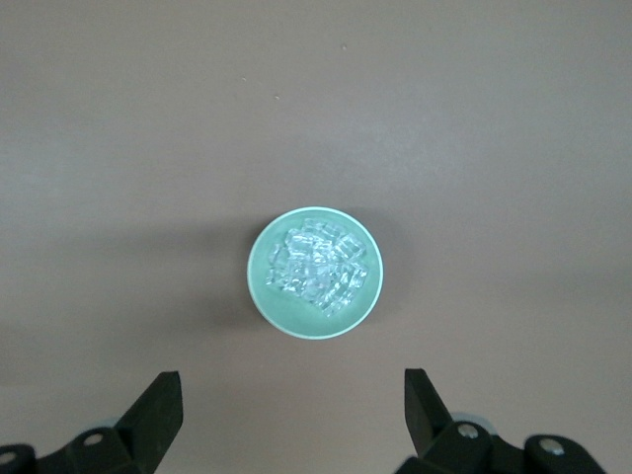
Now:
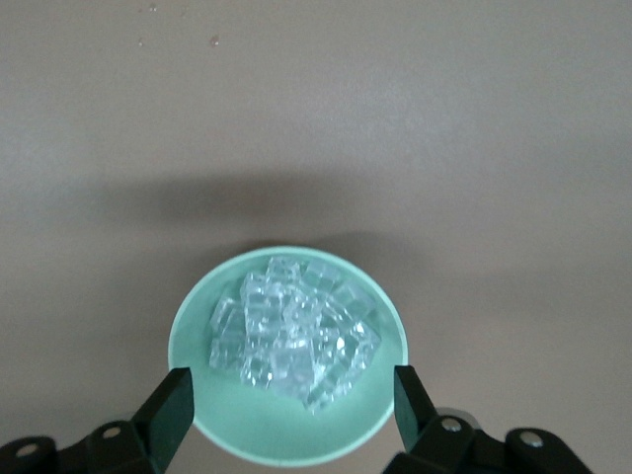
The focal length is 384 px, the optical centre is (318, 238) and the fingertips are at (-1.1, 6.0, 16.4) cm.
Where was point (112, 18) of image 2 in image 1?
[220, 83]
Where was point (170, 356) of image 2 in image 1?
[248, 276]
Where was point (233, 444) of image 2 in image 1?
[280, 325]
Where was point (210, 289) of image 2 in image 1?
[269, 237]
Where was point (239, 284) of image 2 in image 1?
[286, 235]
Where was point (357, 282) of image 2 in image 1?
[355, 235]
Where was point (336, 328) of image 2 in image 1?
[342, 262]
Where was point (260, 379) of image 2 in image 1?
[296, 292]
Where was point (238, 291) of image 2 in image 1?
[285, 239]
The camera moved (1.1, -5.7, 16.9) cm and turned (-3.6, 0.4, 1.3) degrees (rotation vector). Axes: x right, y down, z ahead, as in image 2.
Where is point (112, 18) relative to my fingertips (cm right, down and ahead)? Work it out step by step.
In image 1: (220, 83)
Lens distortion: small
Without the rotation = (220, 83) rotated by (3.6, -0.4, -1.3) degrees = (210, 56)
Parallax in x = 210 - 112 = 98 px
Pixels from centre = 210 - 318 = -108 px
Depth = (focal length · move right - pixels from centre · move ahead) / parallax = (384 · 1.1 - (-108) · 16.9) / 98 = (422.4 - (-1825.2)) / 98 = 2247.6 / 98 = 22.9 cm
Right of the camera ≈ -12.4 cm
Down from the camera ≈ -13.3 cm
From the fingertips = (right, down, depth) - fingertips = (-12.4, -13.3, 22.9) - (-1.1, 6.0, 16.4) = (-11.3, -19.3, 6.5) cm
Between the fingers? no
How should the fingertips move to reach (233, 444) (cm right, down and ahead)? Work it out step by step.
In image 1: (280, 325)
Lens distortion: small
Without the rotation = (280, 325) rotated by (3.6, -0.4, -1.3) degrees = (279, 301)
Parallax in y = 301 - 444 = -143 px
Pixels from centre = 301 - 238 = 63 px
Depth = (focal length · move down - pixels from centre · move ahead) / parallax = (384 · (-5.7) - 63 · 16.9) / (-143) = (-2188.8 - 1064.7) / (-143) = -3253.5 / (-143) = 22.8 cm
Right of the camera = (x - centre x) · depth / focal length = (233 - 318) · 22.8 / 384 = -5.0 cm
Down from the camera = (y - centre y) · depth / focal length = (444 - 238) · 22.8 / 384 = 12.2 cm
From the fingertips = (right, down, depth) - fingertips = (-5.0, 12.2, 22.8) - (-1.1, 6.0, 16.4) = (-3.9, 6.2, 6.4) cm
Between the fingers? no
